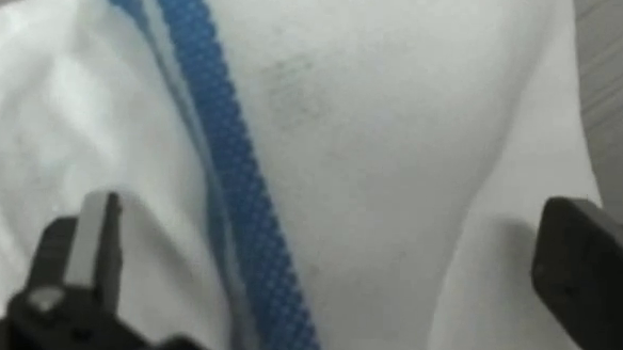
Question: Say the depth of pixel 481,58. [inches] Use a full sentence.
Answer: The range from the camera to pixel 481,58 is 5.8 inches.

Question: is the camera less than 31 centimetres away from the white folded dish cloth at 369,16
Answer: yep

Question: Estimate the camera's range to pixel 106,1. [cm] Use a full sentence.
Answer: The estimated depth of pixel 106,1 from the camera is 14.8 centimetres.

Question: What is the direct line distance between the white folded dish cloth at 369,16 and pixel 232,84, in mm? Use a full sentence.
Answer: The actual distance between the white folded dish cloth at 369,16 and pixel 232,84 is close to 27 millimetres.

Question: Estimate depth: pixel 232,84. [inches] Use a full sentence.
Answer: In this image, the depth of pixel 232,84 is roughly 5.5 inches.

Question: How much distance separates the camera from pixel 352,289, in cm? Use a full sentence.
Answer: Pixel 352,289 appears at a camera distance of 15.7 centimetres.

